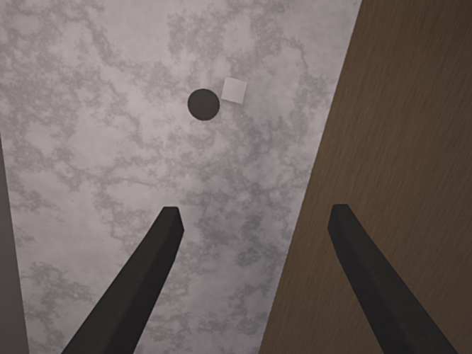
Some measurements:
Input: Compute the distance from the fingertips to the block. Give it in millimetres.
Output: 261 mm
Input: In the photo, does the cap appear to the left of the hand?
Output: yes
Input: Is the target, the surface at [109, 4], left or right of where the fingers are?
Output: left
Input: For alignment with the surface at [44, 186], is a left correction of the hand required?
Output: yes
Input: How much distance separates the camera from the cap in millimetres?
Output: 346 mm
